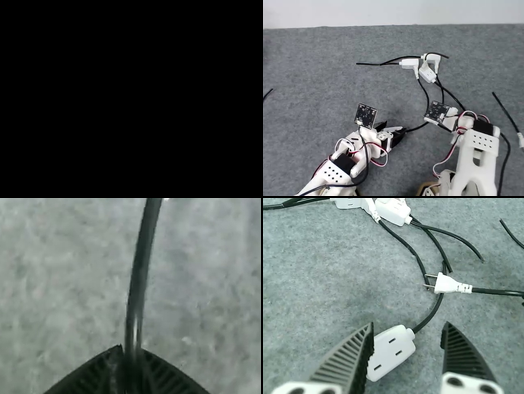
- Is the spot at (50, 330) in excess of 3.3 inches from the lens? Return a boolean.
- true
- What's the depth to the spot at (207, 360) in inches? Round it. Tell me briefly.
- Approximately 8 inches.
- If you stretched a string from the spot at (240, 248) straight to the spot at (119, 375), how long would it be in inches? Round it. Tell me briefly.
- Looks like 4 inches.
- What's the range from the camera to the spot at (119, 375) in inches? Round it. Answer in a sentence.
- That's 5 inches.
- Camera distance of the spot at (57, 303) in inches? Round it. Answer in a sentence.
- Its depth is about 6 inches.
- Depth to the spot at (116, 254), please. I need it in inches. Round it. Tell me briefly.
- Approximately 6 inches.
